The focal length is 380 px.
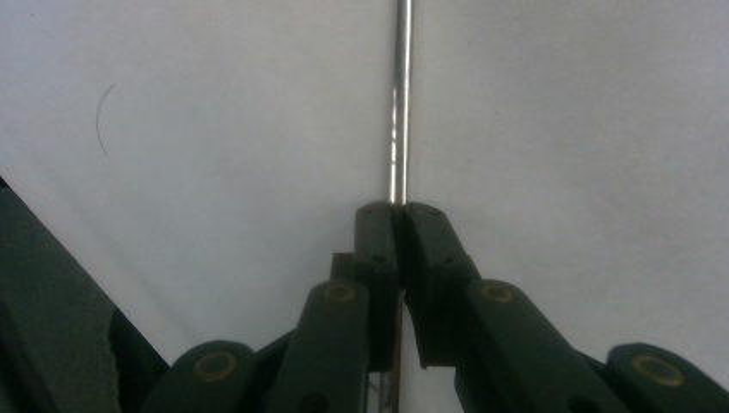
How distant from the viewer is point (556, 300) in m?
0.112

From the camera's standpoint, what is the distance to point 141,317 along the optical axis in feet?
0.370

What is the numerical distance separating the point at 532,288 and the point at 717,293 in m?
0.056

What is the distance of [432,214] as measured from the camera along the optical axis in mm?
88

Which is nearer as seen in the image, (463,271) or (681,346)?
(463,271)

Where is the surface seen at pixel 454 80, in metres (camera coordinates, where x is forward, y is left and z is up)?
(0.104, -0.025, 0.035)

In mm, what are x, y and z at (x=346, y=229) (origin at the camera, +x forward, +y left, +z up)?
(109, 5, -7)

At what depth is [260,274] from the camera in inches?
4.38

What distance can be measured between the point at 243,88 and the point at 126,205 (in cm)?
4.8

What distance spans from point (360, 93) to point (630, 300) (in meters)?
0.101

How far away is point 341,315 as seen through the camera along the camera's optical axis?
61 mm

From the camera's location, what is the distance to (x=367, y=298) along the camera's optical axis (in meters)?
0.065

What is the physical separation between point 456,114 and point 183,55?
78 mm

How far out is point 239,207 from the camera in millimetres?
109

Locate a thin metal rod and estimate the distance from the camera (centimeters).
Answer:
(399, 104), 10.5 centimeters

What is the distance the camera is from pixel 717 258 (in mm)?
110

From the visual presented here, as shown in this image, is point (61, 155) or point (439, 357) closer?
point (439, 357)
